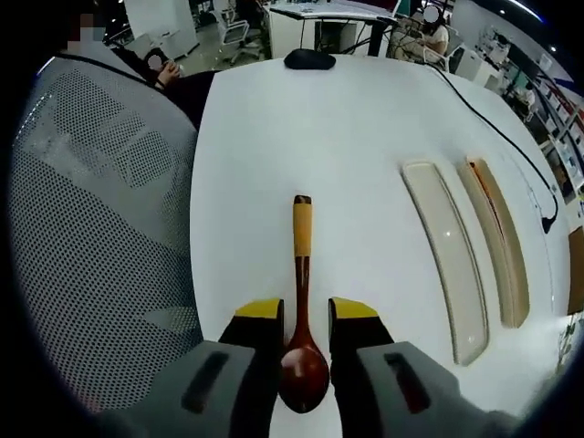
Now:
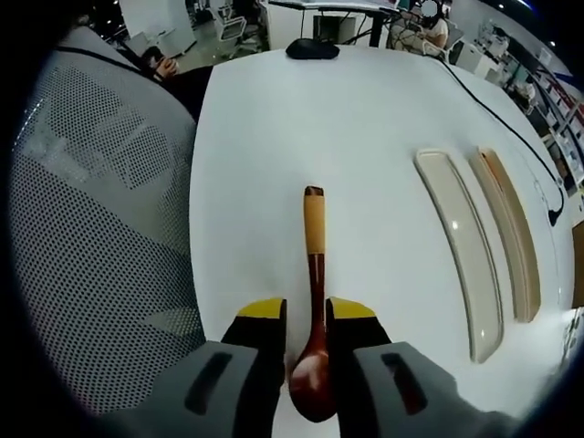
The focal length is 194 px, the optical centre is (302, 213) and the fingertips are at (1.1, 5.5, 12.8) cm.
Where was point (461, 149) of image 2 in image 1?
[450, 158]
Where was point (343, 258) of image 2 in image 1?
[329, 261]
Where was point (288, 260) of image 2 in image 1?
[278, 262]
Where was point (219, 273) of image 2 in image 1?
[216, 273]
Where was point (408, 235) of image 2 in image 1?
[390, 242]
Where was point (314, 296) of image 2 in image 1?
[299, 294]
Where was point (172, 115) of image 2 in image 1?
[173, 122]
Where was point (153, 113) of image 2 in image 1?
[155, 119]
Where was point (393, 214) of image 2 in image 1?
[377, 222]
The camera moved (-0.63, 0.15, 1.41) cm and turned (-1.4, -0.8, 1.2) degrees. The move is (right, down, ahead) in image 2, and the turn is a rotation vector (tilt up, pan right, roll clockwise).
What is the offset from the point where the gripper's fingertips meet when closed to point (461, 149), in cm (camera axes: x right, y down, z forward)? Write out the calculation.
Same point in image 1: (450, 158)
Lens distortion: too large to triangulate
Depth by eye: about 18.0 cm
Right of the camera: about 20.9 cm
Down from the camera: about -8.4 cm
Offset = (right, down, depth) - fingertips = (20.9, -8.4, 18.0) - (1.1, 5.5, 12.8) = (19.8, -13.9, 5.2) cm
Would the fingertips close on that exact spot? no
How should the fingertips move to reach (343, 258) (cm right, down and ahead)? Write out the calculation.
Same point in image 1: (329, 261)
Lens distortion: too large to triangulate
Depth by eye: about 13.6 cm
Right of the camera: about 3.0 cm
Down from the camera: about 3.3 cm
Offset = (right, down, depth) - fingertips = (3.0, 3.3, 13.6) - (1.1, 5.5, 12.8) = (1.9, -2.2, 0.8) cm
Would the fingertips close on that exact spot? no
